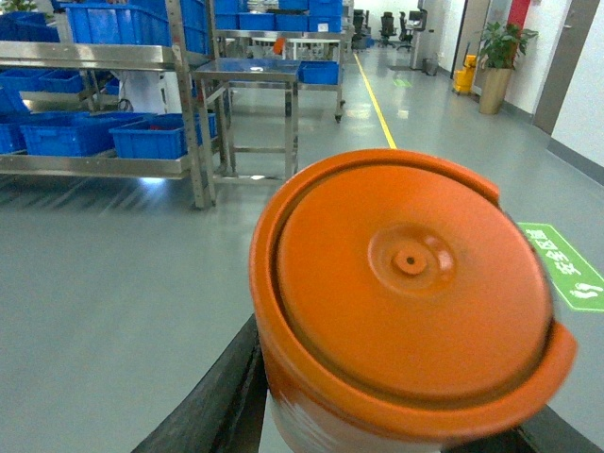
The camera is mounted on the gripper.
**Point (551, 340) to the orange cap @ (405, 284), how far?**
2.7 cm.

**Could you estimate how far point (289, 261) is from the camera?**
6.4 cm.

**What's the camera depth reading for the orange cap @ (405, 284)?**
6.3 cm.

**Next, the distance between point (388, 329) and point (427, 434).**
1.8 cm.

